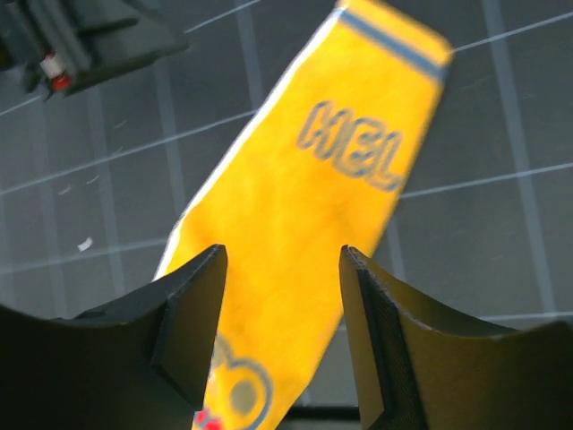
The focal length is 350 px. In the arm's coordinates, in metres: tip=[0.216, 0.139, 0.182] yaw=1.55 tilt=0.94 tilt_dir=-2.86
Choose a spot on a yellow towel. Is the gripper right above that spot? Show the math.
Yellow towel: pixel (309, 179)
Where the gripper would land: (357, 236)
Gap right in the image ~ -0.043 m
Gap up in the image ~ 0.050 m
Image right, in the arm's axes = (cos(yaw), sin(yaw)) = (cos(1.55), sin(1.55)) = (0.021, 1.000)
Image up, in the arm's axes = (-sin(yaw), cos(yaw)) = (-1.000, 0.021)
Move = gap right * image right + gap up * image up = -0.043 * (0.021, 1.000) + 0.050 * (-1.000, 0.021) = (-0.051, -0.042) m
New position = tip + move = (0.216, 0.139) + (-0.051, -0.042) = (0.165, 0.097) m
Distance to move = sqrt((-0.051)**2 + (-0.042)**2) = 0.066 m
Lined up (within 0.02 m)? 0.066 >= 0.02, so no
